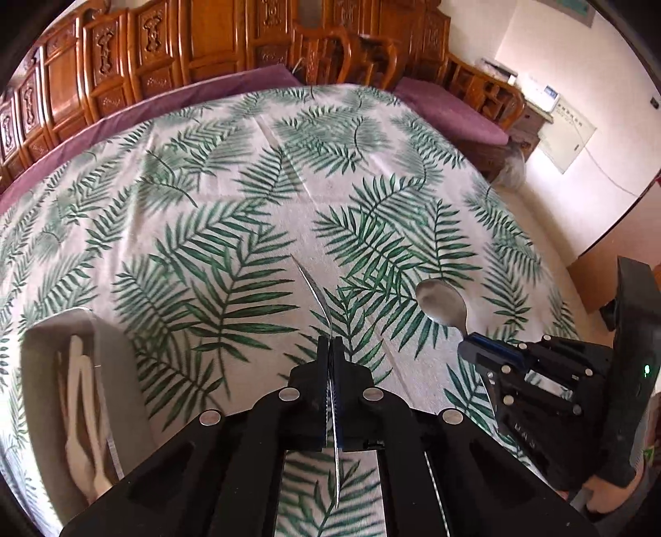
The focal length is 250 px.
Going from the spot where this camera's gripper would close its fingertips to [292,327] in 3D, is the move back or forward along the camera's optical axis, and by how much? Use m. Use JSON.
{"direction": "forward", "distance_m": 0.058}

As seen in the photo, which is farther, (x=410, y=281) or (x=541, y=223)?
(x=541, y=223)

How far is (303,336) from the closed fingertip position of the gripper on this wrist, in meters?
0.06

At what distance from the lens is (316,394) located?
0.277 feet

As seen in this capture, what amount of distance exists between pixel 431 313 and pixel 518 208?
1517mm

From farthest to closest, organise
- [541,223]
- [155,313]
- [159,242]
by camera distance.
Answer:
[541,223]
[159,242]
[155,313]

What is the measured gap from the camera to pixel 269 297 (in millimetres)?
197

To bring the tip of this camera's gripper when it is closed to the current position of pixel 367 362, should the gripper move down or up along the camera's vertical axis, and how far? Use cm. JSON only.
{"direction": "down", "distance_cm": 2.6}

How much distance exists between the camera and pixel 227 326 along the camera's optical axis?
0.18m

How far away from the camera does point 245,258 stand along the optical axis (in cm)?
20.9

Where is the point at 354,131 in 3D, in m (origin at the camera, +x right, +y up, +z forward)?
(0.037, 0.226, 0.334)

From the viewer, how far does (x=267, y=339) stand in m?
0.18

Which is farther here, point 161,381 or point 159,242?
point 159,242

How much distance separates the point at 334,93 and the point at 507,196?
1.35 metres

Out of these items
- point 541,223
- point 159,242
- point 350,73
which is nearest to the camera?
point 159,242

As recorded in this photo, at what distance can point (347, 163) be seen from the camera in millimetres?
289

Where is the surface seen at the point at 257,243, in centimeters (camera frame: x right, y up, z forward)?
(-6.5, 3.4, 21.9)

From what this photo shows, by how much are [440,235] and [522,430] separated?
21.1 cm

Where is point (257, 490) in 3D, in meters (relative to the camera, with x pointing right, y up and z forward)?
(-0.017, -0.049, 0.043)

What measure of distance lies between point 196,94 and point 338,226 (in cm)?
81.4

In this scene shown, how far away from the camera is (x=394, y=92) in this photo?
2.135 feet

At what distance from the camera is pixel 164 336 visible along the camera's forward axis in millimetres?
168

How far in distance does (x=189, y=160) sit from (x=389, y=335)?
30.9 cm

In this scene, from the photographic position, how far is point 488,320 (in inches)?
8.47

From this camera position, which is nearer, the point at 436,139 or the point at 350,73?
the point at 436,139

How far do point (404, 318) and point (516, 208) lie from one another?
59.61 inches

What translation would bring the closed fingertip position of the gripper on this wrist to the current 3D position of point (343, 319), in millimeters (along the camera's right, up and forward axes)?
(11, 5, 67)
